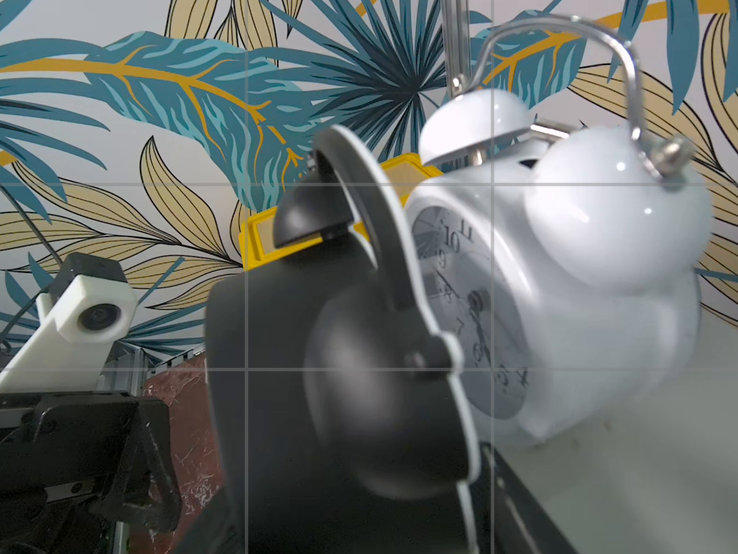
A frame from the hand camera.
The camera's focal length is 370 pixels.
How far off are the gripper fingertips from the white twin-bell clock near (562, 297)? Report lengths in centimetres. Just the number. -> 6.0
